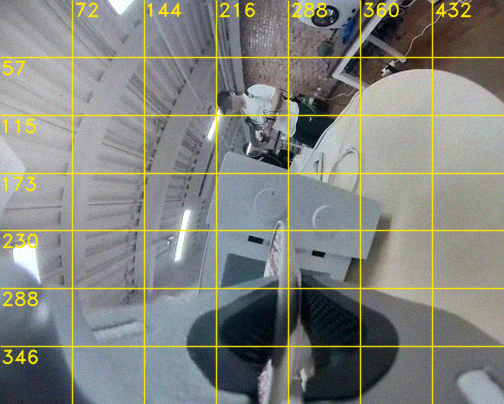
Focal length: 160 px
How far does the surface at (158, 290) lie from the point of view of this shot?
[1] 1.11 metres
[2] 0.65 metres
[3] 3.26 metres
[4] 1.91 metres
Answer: 3
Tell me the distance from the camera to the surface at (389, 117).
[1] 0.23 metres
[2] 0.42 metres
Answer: 1
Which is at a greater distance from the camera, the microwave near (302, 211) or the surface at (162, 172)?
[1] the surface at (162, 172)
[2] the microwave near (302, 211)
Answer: 1
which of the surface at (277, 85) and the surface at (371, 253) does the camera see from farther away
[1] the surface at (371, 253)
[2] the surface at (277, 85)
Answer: 2
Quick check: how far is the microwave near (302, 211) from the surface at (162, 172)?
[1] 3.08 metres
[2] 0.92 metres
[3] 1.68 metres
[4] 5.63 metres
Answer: 1
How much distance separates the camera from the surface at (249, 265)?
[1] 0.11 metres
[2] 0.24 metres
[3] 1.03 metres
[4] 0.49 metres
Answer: 2
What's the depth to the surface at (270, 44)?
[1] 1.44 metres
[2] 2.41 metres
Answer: 2
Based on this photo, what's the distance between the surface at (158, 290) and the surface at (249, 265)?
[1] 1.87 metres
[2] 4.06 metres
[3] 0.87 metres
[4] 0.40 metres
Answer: 2
